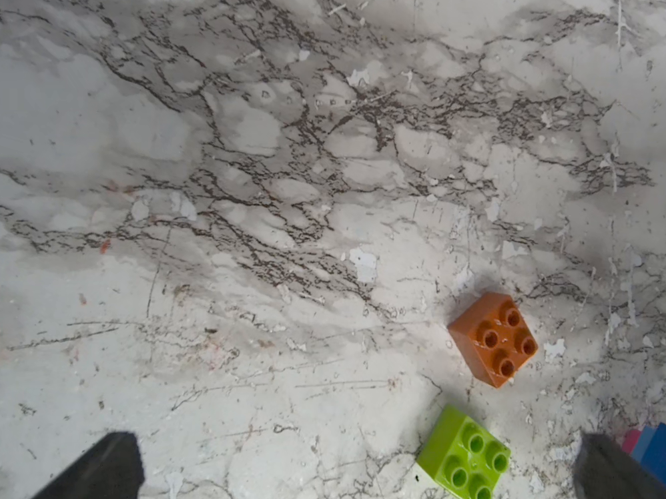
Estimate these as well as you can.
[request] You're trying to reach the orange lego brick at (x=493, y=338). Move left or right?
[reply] Right
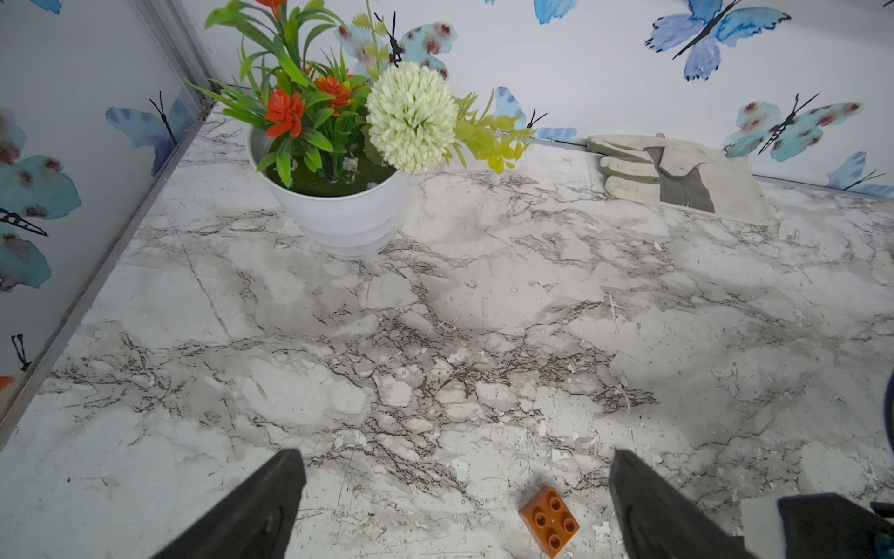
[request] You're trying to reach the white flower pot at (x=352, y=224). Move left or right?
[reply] Left
